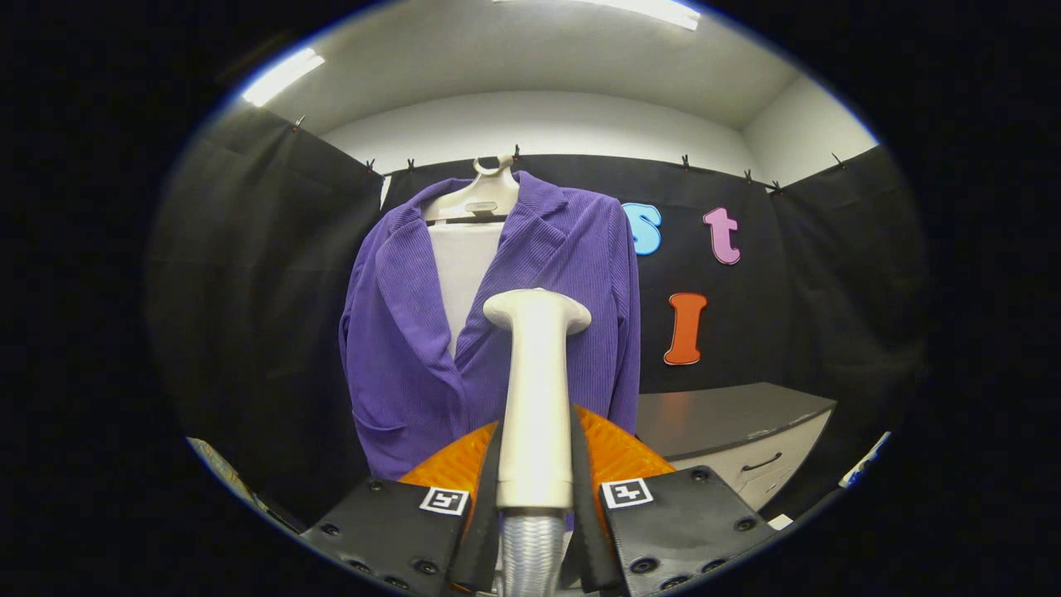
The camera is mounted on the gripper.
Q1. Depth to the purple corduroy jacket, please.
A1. About 320 millimeters.

